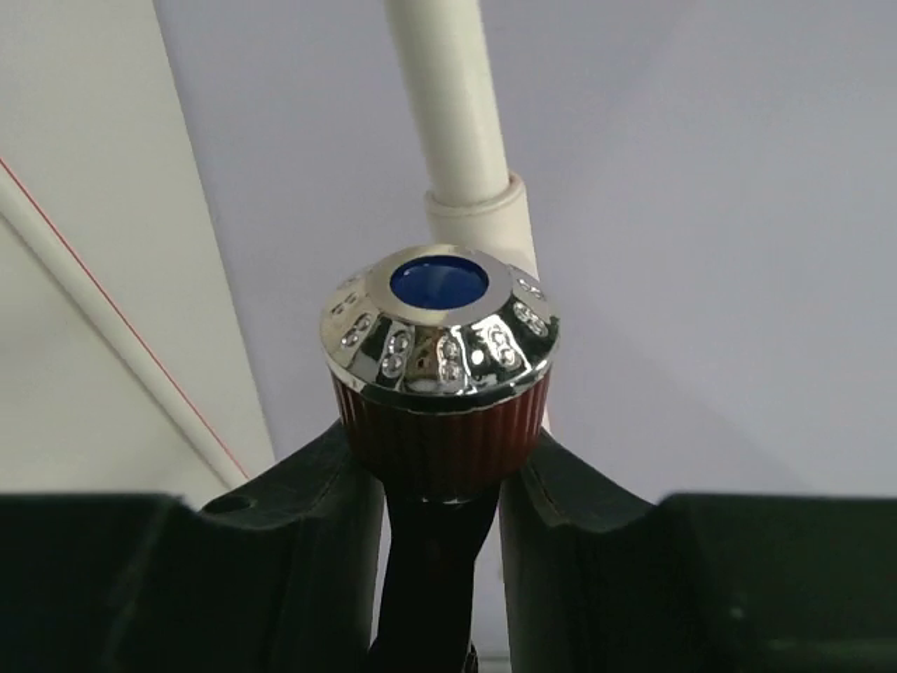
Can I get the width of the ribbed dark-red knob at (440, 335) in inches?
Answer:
1.5
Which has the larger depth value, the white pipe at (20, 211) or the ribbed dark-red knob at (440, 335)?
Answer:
white pipe
